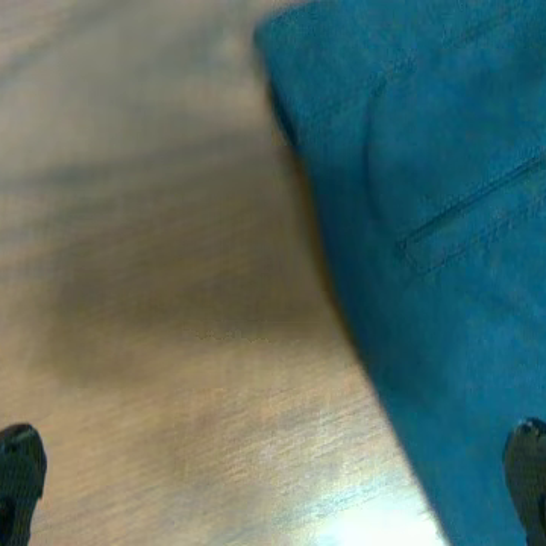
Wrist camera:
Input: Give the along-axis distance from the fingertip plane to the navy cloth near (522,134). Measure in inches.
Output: 5.1 in along the approach axis.
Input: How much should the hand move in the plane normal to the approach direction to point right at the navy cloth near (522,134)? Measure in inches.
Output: The in-plane displacement from the gripper axis to the navy cloth near (522,134) amounts to 3.9 in to the right and 1.4 in up.
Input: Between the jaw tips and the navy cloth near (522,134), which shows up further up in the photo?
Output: The navy cloth near (522,134) is further up in the photo.
